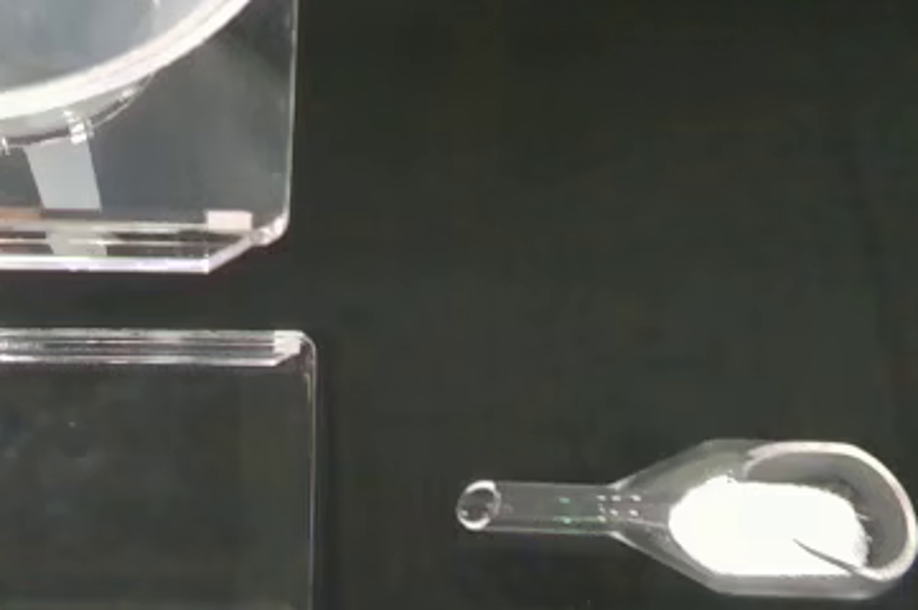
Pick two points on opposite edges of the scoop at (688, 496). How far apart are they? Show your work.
Real span ~ 3.0 cm
Edges: (686, 575), (690, 448)
Span in the image = sqrt((690 - 686)**2 + (575 - 448)**2) = 127 px
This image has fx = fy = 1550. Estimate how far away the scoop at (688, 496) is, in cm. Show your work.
Distance = focal length * real span / span in the image = 1550 * 3.0 / 127 = 36.6 cm
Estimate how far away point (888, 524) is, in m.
0.368
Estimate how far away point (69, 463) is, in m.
0.395
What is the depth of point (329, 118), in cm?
46.4
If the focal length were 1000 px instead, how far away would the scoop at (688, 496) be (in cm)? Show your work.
Distance = focal length * real span / span in the image = 1000 * 3.0 / 127 = 23.6 cm
